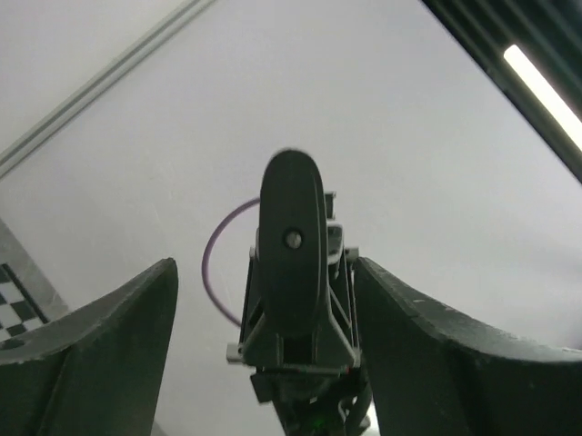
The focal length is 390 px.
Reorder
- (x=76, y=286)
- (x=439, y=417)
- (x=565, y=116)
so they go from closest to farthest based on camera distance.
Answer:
(x=439, y=417) < (x=76, y=286) < (x=565, y=116)

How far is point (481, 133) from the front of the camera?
2.618ft

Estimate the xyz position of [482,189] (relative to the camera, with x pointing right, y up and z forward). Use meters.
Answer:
(0.376, 0.056, 0.795)

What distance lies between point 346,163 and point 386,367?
711 millimetres

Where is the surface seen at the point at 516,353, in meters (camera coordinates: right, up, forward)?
(0.037, -0.022, 0.065)

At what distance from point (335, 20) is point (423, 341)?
0.84 metres

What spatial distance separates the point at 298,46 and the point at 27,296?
0.68m

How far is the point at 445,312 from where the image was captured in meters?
0.10

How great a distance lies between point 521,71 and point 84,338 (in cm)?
254.3

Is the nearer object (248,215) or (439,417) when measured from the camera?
(439,417)

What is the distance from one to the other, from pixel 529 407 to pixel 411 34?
2.870 ft

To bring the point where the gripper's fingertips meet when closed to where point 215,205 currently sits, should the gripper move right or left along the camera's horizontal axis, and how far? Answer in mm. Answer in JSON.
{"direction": "left", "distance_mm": 144}

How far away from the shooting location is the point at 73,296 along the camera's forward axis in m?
0.77

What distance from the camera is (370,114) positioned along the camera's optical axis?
799 mm

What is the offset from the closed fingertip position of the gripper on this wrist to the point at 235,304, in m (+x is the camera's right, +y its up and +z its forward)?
(-0.102, -0.156, 0.637)

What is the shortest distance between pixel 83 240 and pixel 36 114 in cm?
26.4

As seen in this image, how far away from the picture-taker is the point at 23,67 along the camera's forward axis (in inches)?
24.75

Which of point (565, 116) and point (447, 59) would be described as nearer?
point (447, 59)

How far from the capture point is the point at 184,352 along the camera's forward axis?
30.66 inches

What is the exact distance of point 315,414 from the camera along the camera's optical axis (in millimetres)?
325

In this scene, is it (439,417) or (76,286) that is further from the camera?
(76,286)

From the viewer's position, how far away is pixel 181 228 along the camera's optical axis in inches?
31.10

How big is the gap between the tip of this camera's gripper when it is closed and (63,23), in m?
0.68

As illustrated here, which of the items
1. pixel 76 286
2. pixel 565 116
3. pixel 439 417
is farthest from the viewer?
pixel 565 116

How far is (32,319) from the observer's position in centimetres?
57.8

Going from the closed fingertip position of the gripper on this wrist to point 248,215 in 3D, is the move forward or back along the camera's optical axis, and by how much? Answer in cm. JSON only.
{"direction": "forward", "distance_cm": 64.4}

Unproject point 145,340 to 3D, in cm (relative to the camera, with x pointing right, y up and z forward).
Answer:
(-4.0, -3.3, 10.4)
